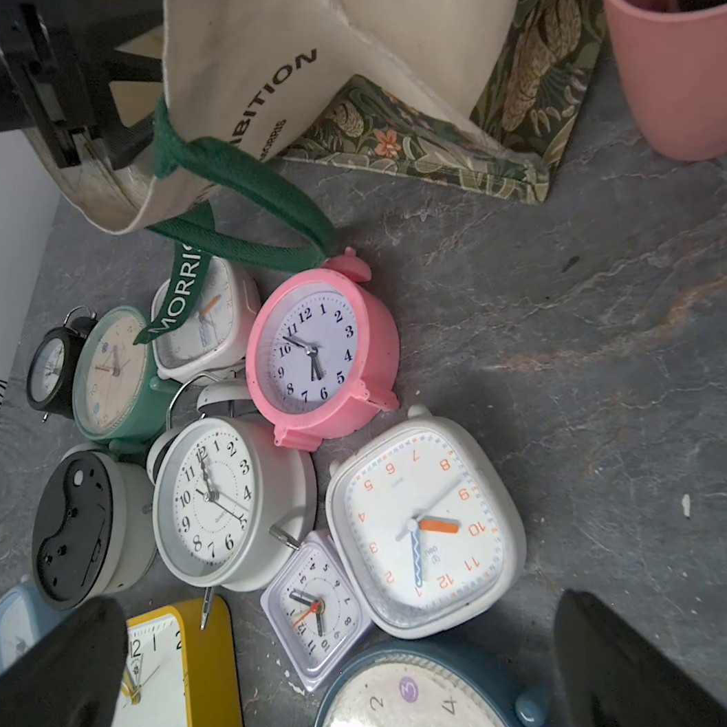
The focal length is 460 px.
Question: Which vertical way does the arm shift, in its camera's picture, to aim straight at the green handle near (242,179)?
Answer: up

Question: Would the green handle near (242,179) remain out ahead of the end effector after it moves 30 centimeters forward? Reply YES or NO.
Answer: NO

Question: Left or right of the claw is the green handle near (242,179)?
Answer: left

